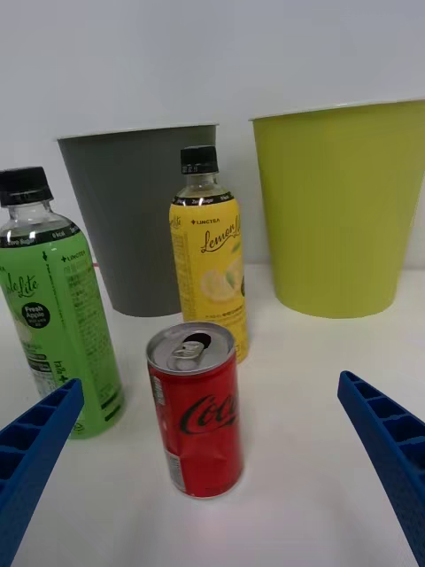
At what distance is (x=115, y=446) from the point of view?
271 millimetres

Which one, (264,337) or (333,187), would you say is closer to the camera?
(333,187)

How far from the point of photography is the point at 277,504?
21.7 cm

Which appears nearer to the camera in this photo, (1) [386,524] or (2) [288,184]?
(1) [386,524]

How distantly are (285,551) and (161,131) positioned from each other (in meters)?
0.363

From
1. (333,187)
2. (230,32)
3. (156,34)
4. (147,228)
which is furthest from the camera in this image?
(156,34)

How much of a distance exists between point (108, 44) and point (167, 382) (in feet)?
1.906

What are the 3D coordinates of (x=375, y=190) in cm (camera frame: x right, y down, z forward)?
(16.6, -9.4, 34.7)

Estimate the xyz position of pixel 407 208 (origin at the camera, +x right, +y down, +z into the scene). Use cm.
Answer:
(21.2, -8.2, 37.2)

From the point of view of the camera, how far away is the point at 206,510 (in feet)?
0.714

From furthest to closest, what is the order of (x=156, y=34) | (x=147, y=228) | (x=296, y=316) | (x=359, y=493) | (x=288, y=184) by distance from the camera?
1. (x=156, y=34)
2. (x=296, y=316)
3. (x=147, y=228)
4. (x=288, y=184)
5. (x=359, y=493)

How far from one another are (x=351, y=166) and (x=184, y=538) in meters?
0.333

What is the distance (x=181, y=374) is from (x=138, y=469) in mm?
118

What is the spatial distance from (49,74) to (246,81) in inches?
13.78

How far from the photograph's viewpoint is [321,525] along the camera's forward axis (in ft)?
0.666

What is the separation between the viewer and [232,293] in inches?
12.47

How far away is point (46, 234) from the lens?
223 mm

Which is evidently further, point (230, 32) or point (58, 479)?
point (230, 32)

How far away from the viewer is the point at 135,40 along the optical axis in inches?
20.87

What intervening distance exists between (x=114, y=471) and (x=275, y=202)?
0.312 metres

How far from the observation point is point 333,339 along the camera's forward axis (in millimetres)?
378

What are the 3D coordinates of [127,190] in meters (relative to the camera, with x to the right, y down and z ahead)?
(-0.092, -0.104, 0.383)

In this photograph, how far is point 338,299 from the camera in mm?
408
